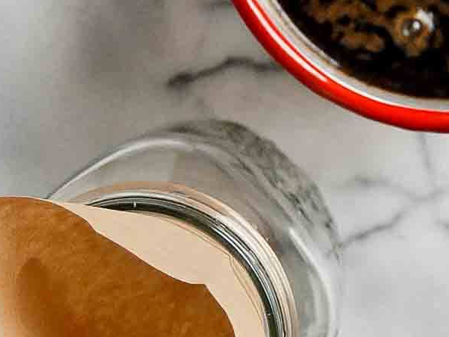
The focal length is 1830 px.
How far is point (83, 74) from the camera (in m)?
0.677
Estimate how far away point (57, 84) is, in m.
0.677
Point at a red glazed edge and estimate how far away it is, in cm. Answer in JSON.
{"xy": [259, 14], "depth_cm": 57.6}
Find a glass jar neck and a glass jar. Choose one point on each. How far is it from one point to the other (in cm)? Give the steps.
Glass jar neck: pixel (236, 248), depth ≈ 60.9 cm
Glass jar: pixel (244, 227), depth ≈ 62.0 cm
Difference across the image ≈ 0.6 cm
Depth difference = 62.0 - 60.9 = 1.1 cm
Distance = sqrt(difference across the image^2 + depth difference^2) = sqrt(0.6^2 + 1.1^2) = 1.3 cm
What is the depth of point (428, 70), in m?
0.620
